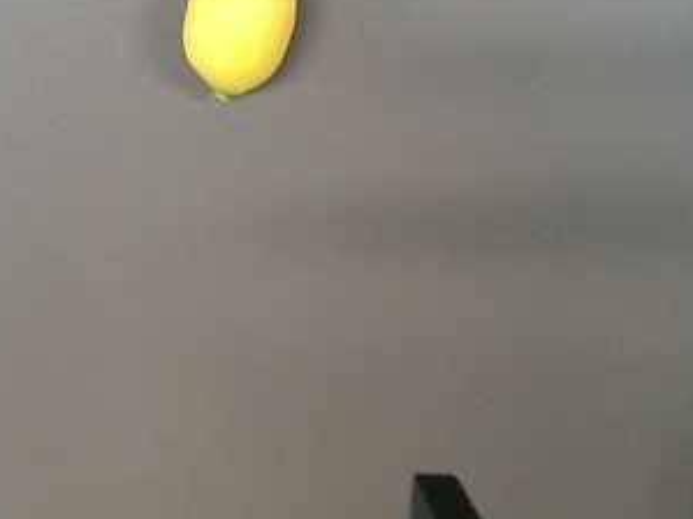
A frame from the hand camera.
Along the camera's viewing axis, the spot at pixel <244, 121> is twenty-two inches out.
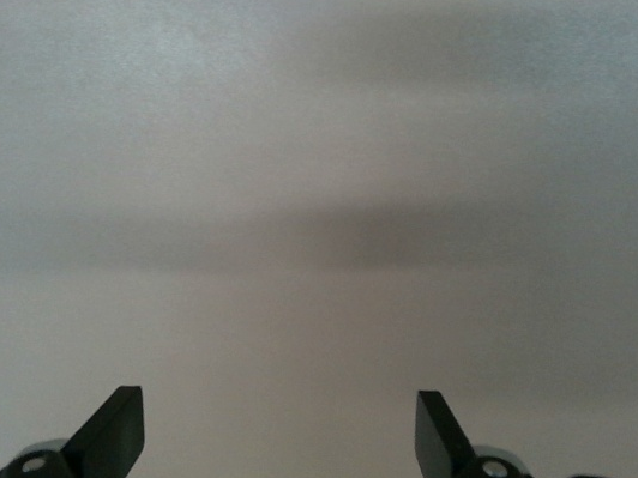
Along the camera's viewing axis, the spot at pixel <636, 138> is ten inches out.
